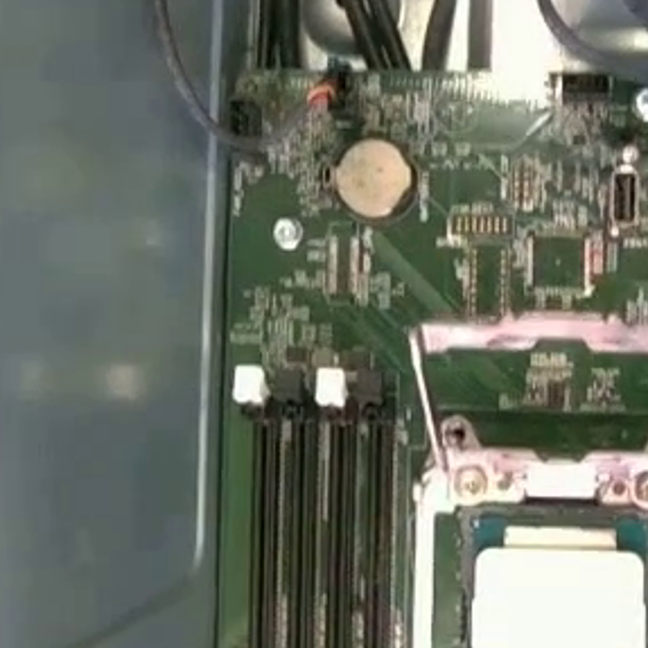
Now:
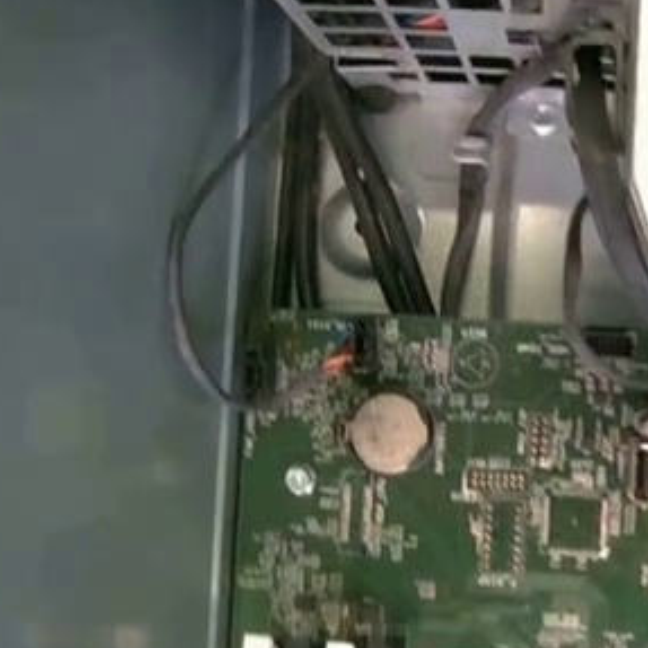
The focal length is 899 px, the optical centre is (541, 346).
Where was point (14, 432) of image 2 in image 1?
[3, 42]
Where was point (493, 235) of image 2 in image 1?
[470, 9]
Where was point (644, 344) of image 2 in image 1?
[620, 88]
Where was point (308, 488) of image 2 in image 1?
[295, 242]
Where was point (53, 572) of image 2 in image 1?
[43, 209]
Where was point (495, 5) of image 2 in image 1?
out of view
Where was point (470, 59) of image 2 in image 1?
out of view
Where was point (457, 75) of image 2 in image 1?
out of view
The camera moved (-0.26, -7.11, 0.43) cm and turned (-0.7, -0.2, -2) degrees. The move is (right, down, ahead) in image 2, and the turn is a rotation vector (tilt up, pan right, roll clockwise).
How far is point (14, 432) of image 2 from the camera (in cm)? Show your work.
In image 1: (3, 42)
Lens distortion: too large to triangulate
Depth ≈ 14.6 cm
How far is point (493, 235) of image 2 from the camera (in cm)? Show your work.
In image 1: (470, 9)
Lens distortion: small
Without the rotation = (470, 9) rotated by (0.7, 0.2, 2) degrees = (485, -6)
Disparity in y = -6 - 235 = -241 px
Pixels from centre = -6 - 346 = -352 px
Depth = (focal length · move down - pixels from centre · move ahead) / disparity = (899 · (-7.11) - (-352) · 0.43) / (-241) = (-6391.89 - (-151.36)) / (-241) = -6240.53 / (-241) = 25.9 cm
